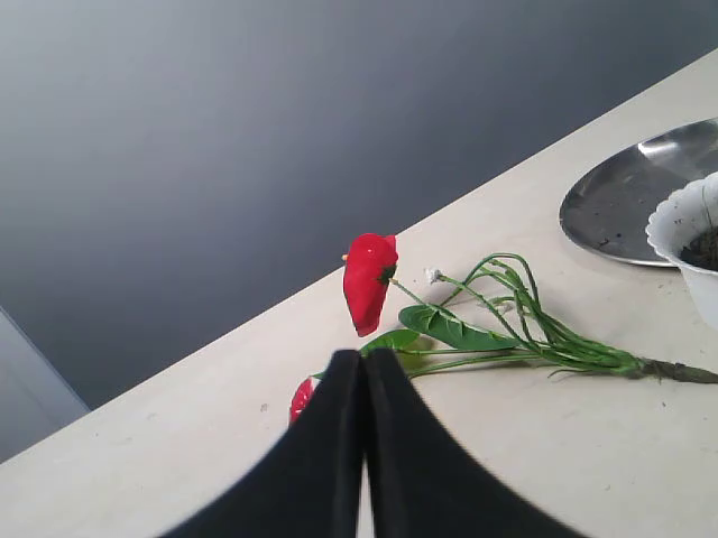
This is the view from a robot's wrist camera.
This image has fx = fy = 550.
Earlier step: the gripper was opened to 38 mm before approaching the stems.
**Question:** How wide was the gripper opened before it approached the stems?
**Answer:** It was opened to 38 mm.

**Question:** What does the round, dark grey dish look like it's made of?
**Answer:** It seems to be made of shiny metal.

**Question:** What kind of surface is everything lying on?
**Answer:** A plain, pale tabletop

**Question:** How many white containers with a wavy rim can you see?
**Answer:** There is one, partly cut off at the right edge.

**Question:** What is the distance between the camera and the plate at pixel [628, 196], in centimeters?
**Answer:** 56.1 centimeters

